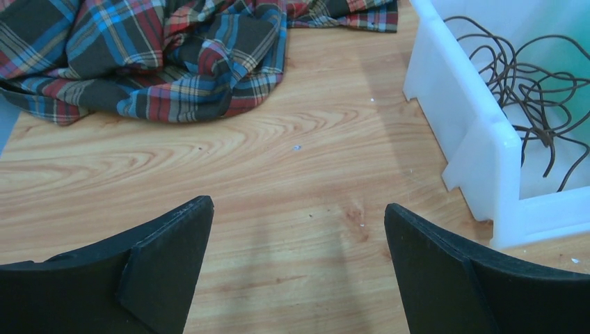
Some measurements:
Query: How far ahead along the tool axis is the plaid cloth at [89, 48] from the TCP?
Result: Roughly 7.1 inches.
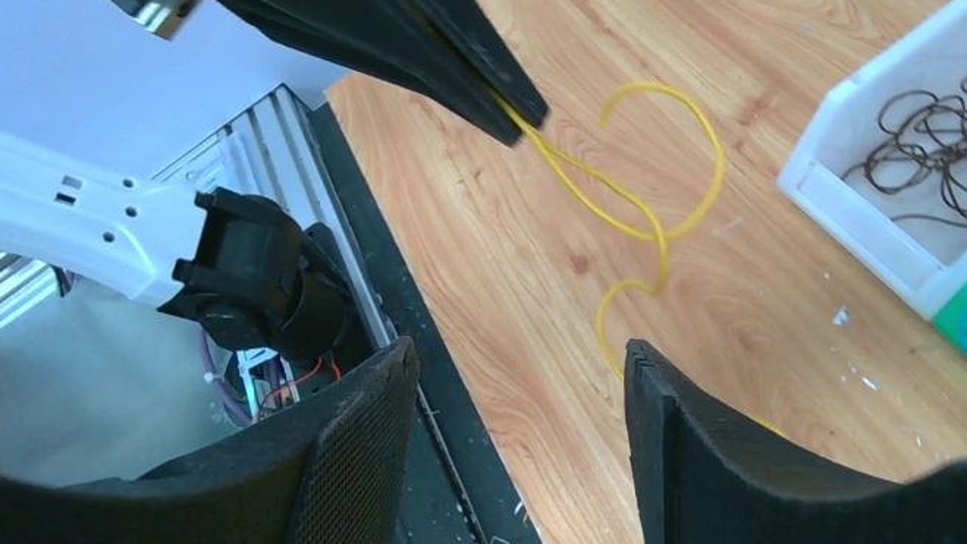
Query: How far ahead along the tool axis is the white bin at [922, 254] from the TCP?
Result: Roughly 5.6 inches.
